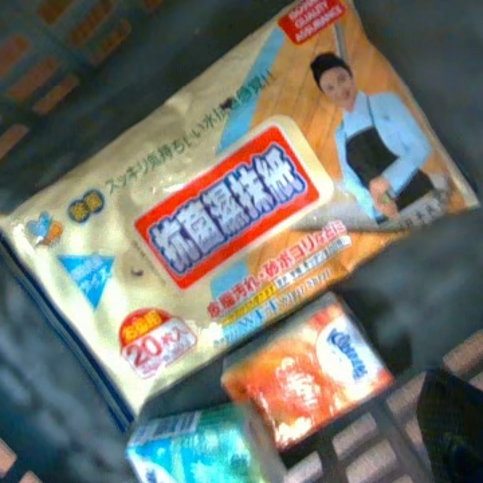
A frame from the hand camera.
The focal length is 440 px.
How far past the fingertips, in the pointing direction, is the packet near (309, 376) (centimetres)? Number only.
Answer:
9.8
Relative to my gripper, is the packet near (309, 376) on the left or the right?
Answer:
right
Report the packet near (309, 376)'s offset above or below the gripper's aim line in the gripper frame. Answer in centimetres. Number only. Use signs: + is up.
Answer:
-8.6
